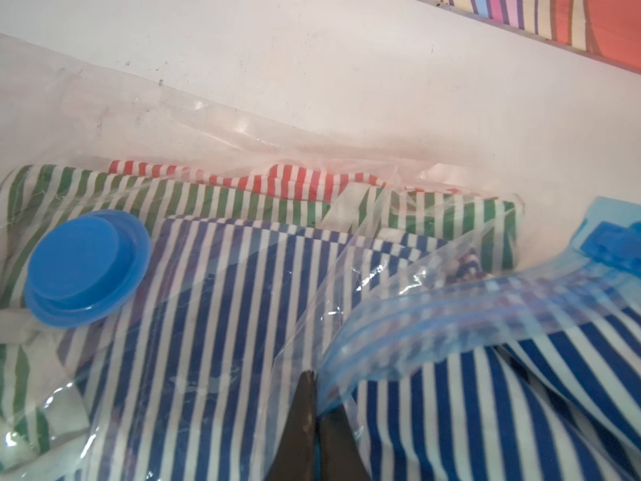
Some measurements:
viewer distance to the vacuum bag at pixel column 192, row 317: 13 cm
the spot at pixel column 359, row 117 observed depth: 22 cm
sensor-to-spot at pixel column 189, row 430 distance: 13 cm
